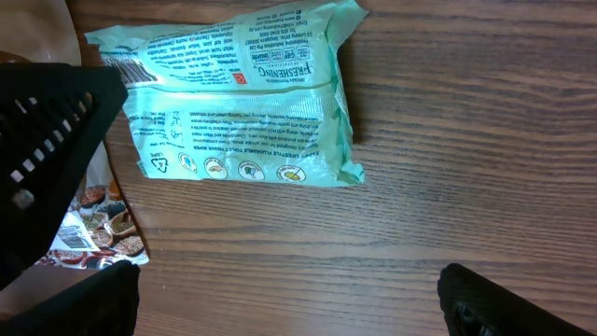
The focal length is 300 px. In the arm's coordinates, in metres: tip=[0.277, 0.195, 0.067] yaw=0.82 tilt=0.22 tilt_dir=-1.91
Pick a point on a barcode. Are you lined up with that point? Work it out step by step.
Barcode: at (131, 69)
Where the gripper would land: (324, 165)
Gap right in the picture ≈ -0.089 m
Gap up in the picture ≈ 0.048 m
Picture right, in the arm's axes = (cos(yaw), sin(yaw)) = (cos(0.82), sin(0.82)) = (0.682, 0.731)
Picture up, in the arm's axes = (-sin(yaw), cos(yaw)) = (-0.731, 0.682)
Move = gap right × picture right + gap up × picture up = -0.089 × (0.682, 0.731) + 0.048 × (-0.731, 0.682) = (-0.096, -0.032) m
Goal = tip + move = (0.277, 0.195) + (-0.096, -0.032) = (0.181, 0.163) m
Distance to move = √((-0.096)² + (-0.032)²) = 0.101 m
Lined up (within 0.02 m)? 0.101 ≥ 0.02, so no
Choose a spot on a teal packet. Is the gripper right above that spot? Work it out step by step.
Teal packet: at (237, 108)
Where the gripper would land: (324, 165)
Gap right in the picture ≈ -0.036 m
Gap up in the picture ≈ 0.036 m
Picture right, in the arm's axes = (cos(yaw), sin(yaw)) = (cos(0.82), sin(0.82)) = (0.682, 0.731)
Picture up, in the arm's axes = (-sin(yaw), cos(yaw)) = (-0.731, 0.682)
Move = gap right × picture right + gap up × picture up = -0.036 × (0.682, 0.731) + 0.036 × (-0.731, 0.682) = (-0.051, -0.002) m
Goal = tip + move = (0.277, 0.195) + (-0.051, -0.002) = (0.226, 0.193) m
Distance to move = √((-0.051)² + (-0.002)²) = 0.051 m
Lined up (within 0.02 m)? 0.051 ≥ 0.02, so no
